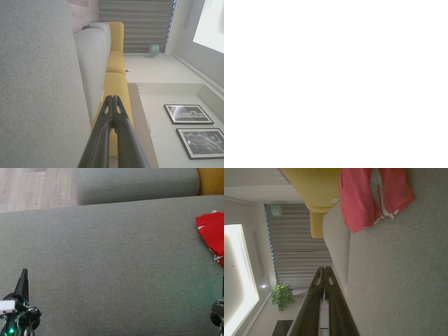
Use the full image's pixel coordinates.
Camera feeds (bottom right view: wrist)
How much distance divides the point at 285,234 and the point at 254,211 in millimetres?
1082

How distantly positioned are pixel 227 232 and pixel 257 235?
4.191 feet

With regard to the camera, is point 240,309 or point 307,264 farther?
point 307,264

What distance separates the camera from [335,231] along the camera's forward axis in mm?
833

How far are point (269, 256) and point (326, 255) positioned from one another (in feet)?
6.373

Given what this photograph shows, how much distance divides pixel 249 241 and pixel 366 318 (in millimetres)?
3642

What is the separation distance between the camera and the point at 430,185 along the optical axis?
13.2 cm

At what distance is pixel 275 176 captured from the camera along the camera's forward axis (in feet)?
5.153

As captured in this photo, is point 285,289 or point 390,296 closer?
point 390,296

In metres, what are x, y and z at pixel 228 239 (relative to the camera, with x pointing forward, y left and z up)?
(2.119, 2.217, 0.279)

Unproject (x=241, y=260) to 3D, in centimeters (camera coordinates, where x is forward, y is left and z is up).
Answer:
(245.8, 223.6, -19.2)

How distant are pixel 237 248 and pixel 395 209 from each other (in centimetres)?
320.7

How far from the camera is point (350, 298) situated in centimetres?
39.3

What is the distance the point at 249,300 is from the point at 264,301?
0.773 metres

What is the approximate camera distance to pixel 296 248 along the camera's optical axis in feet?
12.557

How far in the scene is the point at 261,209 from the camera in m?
3.315

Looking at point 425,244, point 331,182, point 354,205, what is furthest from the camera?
point 331,182

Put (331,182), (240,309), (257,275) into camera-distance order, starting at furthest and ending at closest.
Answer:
1. (257,275)
2. (240,309)
3. (331,182)

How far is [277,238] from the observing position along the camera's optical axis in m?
3.657

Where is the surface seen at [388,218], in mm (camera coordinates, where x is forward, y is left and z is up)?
(196, -84, 53)

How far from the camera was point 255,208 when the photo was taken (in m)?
3.271

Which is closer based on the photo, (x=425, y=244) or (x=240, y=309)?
(x=425, y=244)

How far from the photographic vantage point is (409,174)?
0.159m
